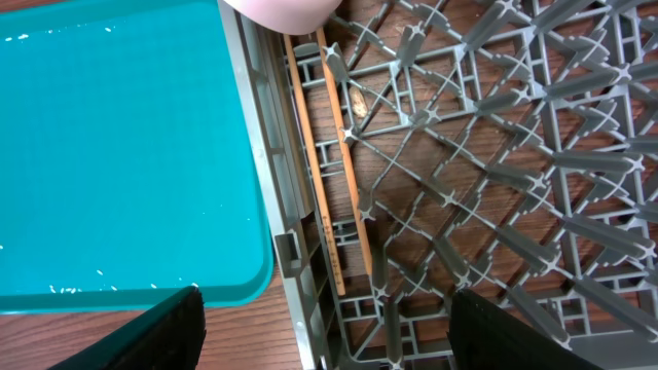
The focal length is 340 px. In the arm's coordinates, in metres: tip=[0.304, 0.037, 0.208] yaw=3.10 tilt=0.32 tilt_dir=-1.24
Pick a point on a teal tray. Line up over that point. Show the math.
Teal tray: pixel (134, 217)
Spot straight below the gripper: (354, 196)
Offset right in the image ~ -0.225 m
Offset up in the image ~ -0.033 m
Image right, in the arm's axes = (cos(yaw), sin(yaw)) = (cos(3.10), sin(3.10)) = (-0.999, 0.042)
Image up, in the arm's axes = (-sin(yaw), cos(yaw)) = (-0.042, -0.999)
Move = offset right * image right + offset up * image up = -0.225 * (-0.999, 0.042) + (-0.033) * (-0.042, -0.999) = (0.226, 0.024) m
Goal = tip + move = (0.304, 0.037) + (0.226, 0.024) = (0.530, 0.061) m
Distance to move = sqrt(0.226**2 + 0.024**2) = 0.227 m
Lined up already (within 0.02 m)? 0.227 >= 0.02, so no
